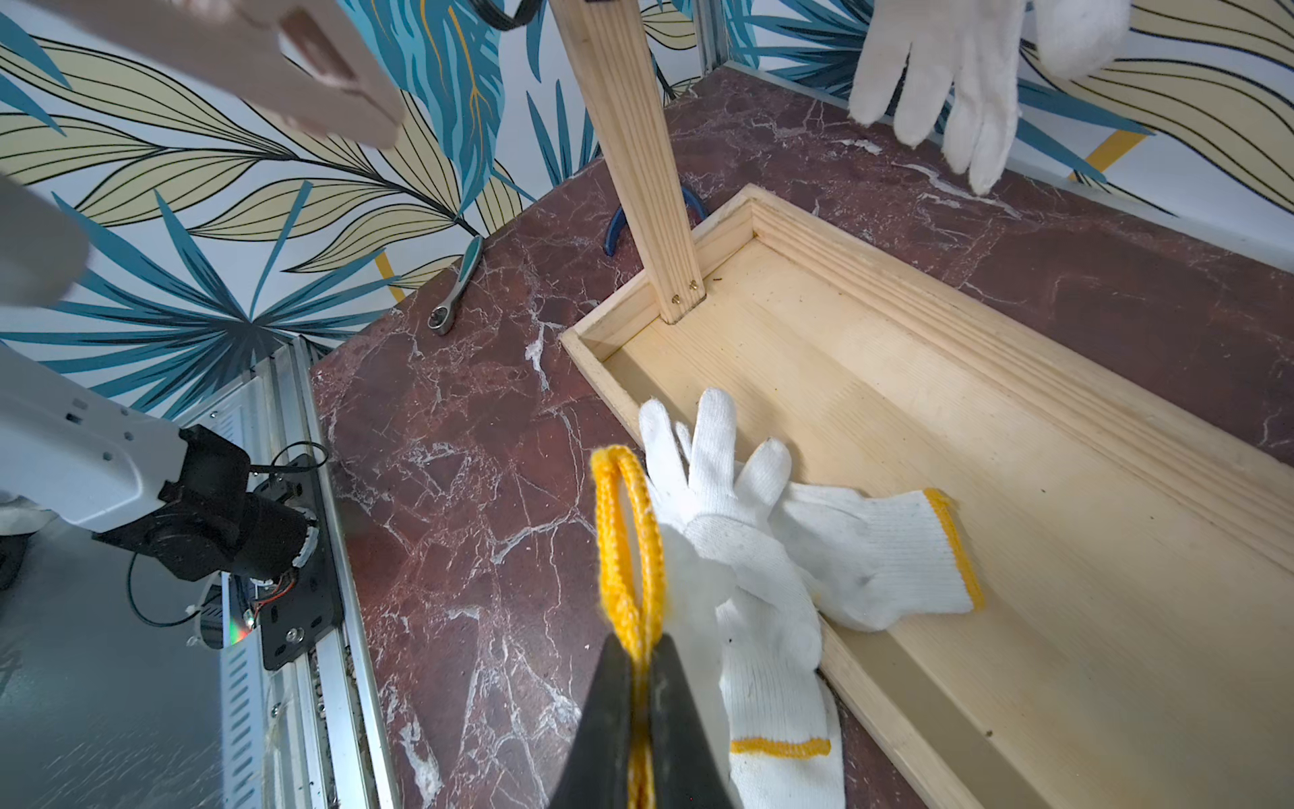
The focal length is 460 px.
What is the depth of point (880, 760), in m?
0.258
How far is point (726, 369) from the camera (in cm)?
40.8
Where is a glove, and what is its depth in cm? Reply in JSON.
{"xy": [910, 40], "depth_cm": 25.7}
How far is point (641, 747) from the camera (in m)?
0.074
